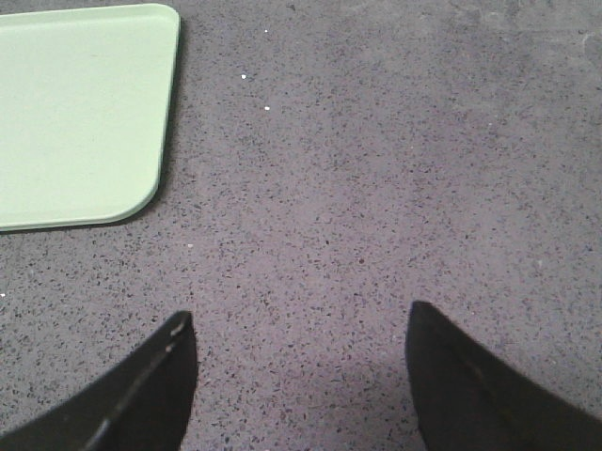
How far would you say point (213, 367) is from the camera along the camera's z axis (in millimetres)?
273

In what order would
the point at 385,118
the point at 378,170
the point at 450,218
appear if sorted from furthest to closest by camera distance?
the point at 385,118 > the point at 378,170 > the point at 450,218

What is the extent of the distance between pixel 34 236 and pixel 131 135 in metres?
0.107

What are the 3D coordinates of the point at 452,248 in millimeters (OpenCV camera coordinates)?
(103, 23, 310)

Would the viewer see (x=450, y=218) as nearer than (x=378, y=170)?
Yes

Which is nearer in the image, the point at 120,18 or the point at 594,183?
the point at 594,183

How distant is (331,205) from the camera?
33.5 cm

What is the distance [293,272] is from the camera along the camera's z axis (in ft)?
1.004

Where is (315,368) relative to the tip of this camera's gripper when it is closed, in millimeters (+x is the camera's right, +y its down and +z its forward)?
(7, 58, 153)

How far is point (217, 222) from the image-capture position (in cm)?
33.2

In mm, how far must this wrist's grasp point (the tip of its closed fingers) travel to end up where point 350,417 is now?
161

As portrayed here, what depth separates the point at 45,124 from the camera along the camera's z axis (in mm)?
394

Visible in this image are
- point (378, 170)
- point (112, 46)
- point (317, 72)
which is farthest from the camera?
point (112, 46)

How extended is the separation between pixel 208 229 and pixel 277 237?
0.050m

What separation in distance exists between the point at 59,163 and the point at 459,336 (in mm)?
356

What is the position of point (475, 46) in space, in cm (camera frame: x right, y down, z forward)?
(16.3, -15.5, 42.9)

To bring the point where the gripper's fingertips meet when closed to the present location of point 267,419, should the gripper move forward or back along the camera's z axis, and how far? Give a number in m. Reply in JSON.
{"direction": "forward", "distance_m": 0.139}

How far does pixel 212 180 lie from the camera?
0.354m

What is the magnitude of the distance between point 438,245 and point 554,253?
0.239 ft

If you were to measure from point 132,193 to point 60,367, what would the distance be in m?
0.128

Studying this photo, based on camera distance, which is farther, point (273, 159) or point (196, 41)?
point (196, 41)

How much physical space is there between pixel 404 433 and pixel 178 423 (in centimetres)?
18.7

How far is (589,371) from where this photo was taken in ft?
0.858

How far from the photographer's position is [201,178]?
356 millimetres

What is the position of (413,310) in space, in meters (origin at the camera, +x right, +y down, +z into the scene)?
(0.028, 0.023, 0.111)

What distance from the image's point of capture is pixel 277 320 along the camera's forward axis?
0.288 metres

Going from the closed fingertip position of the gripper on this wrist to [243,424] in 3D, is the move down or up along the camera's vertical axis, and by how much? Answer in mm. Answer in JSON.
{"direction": "down", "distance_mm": 83}
